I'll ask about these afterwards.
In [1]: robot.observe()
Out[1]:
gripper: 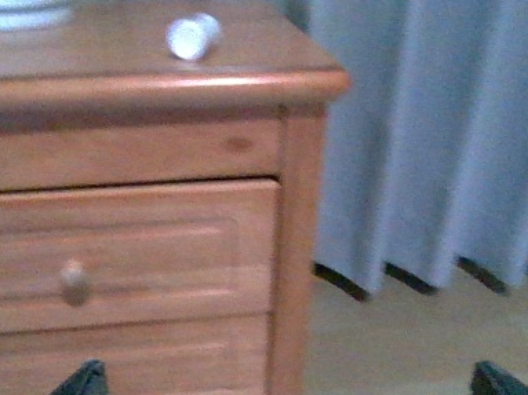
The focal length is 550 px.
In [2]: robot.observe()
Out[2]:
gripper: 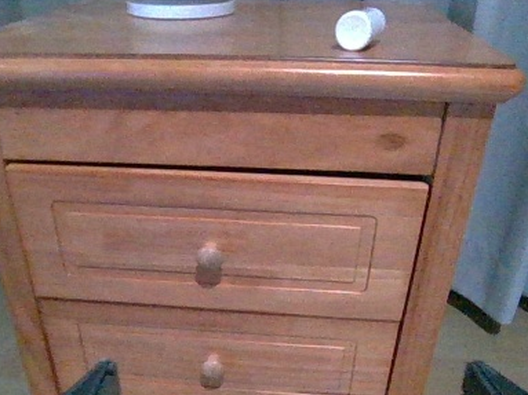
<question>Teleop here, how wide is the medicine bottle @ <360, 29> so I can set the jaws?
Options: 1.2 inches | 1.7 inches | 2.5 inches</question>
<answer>1.2 inches</answer>
